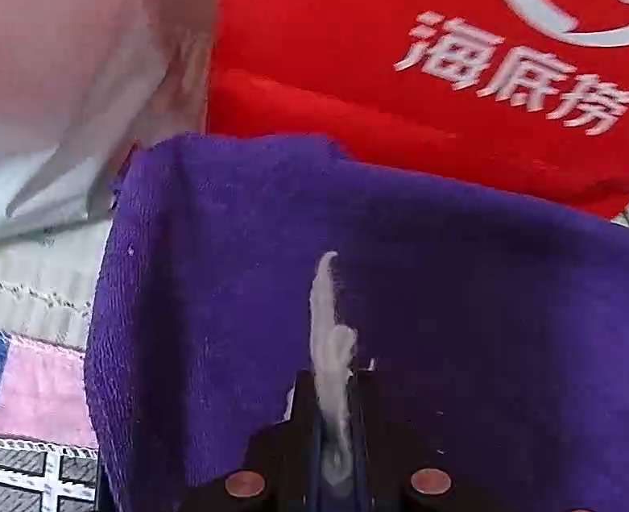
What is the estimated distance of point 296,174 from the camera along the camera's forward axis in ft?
0.60

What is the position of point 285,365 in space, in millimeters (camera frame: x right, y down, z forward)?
(-11, 40, 179)

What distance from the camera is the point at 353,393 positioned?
108 mm

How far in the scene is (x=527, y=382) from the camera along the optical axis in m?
0.20

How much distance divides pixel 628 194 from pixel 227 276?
0.672 ft

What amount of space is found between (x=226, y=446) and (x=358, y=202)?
0.340ft

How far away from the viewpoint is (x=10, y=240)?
0.572 ft

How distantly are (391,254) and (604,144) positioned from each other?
0.11 m

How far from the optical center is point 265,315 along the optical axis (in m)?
0.18

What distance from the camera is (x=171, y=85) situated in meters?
0.20

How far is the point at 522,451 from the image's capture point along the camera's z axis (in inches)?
7.35

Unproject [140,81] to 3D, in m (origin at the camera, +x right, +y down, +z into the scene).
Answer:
(-0.068, -0.067, 0.175)

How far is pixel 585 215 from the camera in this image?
0.707ft

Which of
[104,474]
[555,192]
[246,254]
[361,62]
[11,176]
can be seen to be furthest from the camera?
[555,192]

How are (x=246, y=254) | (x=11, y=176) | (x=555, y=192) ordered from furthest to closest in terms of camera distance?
(x=555, y=192) → (x=246, y=254) → (x=11, y=176)

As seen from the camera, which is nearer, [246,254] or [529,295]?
[246,254]

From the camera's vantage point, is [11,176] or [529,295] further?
[529,295]

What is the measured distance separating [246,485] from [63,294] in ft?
0.42

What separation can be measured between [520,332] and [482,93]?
0.361 feet

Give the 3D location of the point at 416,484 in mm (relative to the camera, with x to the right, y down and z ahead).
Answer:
(17, 38, 75)

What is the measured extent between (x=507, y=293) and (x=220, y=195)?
5.42 inches

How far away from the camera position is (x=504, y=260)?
0.22 m

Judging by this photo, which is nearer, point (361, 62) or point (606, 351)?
point (361, 62)
